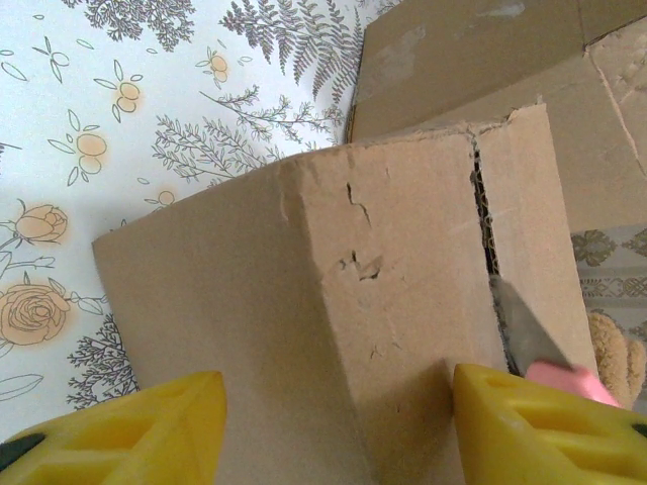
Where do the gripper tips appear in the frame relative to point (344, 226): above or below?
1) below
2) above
1
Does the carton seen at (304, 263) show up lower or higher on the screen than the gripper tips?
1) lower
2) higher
2
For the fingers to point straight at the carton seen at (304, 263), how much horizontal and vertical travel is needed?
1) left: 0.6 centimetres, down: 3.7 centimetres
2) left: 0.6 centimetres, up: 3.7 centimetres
2
